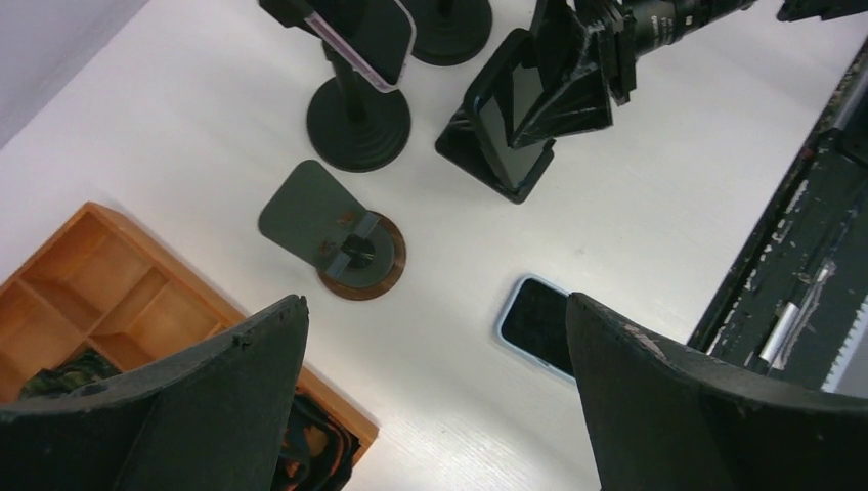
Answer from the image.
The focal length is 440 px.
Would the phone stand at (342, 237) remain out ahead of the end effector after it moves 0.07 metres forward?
Yes.
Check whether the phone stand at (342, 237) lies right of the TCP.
No.
